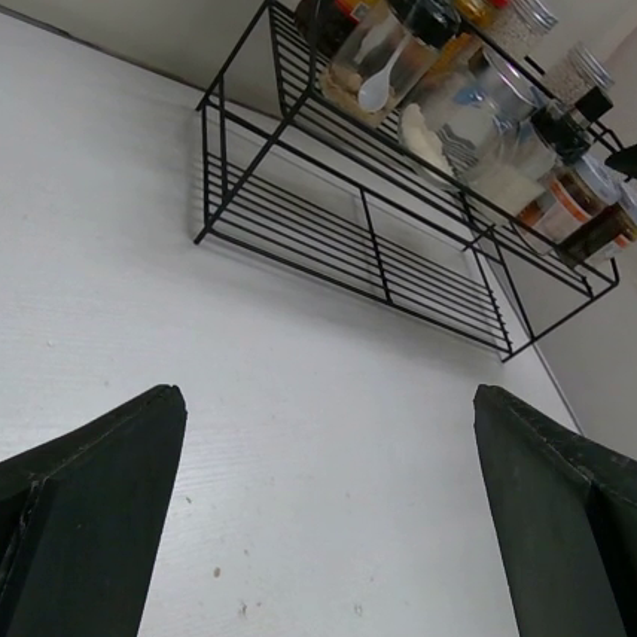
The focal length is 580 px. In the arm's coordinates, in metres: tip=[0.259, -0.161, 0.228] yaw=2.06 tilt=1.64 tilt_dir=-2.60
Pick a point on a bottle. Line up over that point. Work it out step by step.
Bottle: pixel (398, 40)
Spot straight below the gripper: (55, 622)
Gap right in the image ≈ 0.058 m
Gap up in the image ≈ 0.366 m
Image right, in the arm's axes = (cos(yaw), sin(yaw)) = (cos(2.06), sin(2.06)) = (-0.470, 0.883)
Image up, in the arm's axes = (-sin(yaw), cos(yaw)) = (-0.883, -0.470)
Move = gap right · image right + gap up · image up = 0.058 · (-0.470, 0.883) + 0.366 · (-0.883, -0.470) = (-0.350, -0.121) m
Goal = tip + move = (0.259, -0.161) + (-0.350, -0.121) = (-0.091, -0.282) m
Length of the move = √((-0.350)² + (-0.121)²) = 0.370 m
Lined up to begin with (within 0.02 m)? 0.370 ≥ 0.02, so no
